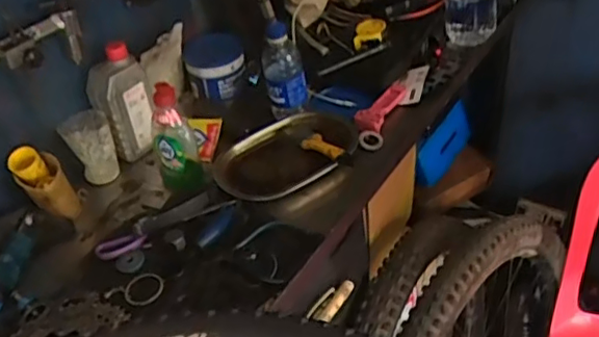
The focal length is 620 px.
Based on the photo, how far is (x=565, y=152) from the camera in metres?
1.403

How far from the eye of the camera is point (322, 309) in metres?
0.854

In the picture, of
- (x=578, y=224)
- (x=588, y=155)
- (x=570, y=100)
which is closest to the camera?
(x=578, y=224)

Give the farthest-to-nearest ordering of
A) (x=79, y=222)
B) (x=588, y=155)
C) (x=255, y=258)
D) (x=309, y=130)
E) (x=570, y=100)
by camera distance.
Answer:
(x=588, y=155) > (x=570, y=100) > (x=309, y=130) > (x=79, y=222) > (x=255, y=258)

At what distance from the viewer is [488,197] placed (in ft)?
4.902

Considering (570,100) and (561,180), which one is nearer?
(570,100)

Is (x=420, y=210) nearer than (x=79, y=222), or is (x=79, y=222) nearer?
(x=79, y=222)

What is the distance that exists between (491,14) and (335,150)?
1.598 ft

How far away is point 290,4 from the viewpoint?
3.685 feet

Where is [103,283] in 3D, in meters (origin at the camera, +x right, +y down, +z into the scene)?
(-0.248, 0.145, 0.780)

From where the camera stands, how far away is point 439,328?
2.972 ft

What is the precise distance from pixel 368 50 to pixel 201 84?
0.295 m

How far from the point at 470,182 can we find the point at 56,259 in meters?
0.902

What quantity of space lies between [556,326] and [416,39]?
0.580 m

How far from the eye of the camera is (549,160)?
1.417 meters

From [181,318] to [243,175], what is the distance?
13.05 inches

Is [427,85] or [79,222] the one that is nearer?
[79,222]

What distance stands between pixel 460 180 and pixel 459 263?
483mm

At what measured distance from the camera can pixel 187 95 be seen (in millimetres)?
1096

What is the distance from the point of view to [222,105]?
3.633 ft

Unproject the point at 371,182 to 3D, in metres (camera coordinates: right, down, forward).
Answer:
(0.105, 0.020, 0.899)

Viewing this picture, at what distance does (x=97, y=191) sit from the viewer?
94.3 centimetres

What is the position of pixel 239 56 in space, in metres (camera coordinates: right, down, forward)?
(-0.106, -0.199, 1.095)
